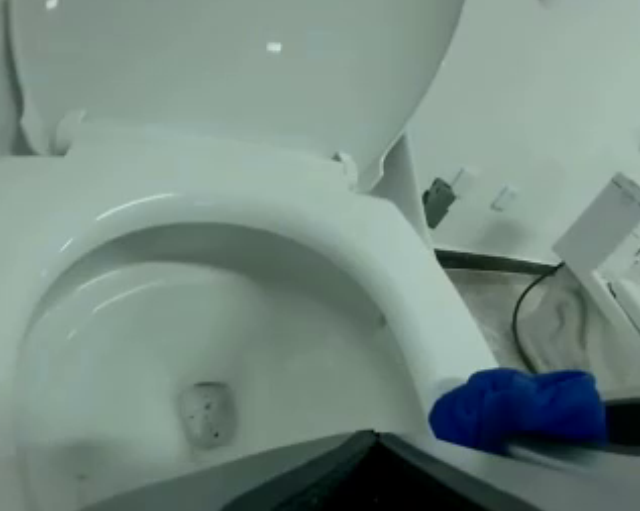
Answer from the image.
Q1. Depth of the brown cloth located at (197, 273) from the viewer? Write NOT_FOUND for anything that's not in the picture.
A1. NOT_FOUND

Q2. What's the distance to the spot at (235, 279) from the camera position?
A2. 30.5 cm

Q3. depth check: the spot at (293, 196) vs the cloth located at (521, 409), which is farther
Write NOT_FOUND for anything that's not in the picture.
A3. the spot at (293, 196)

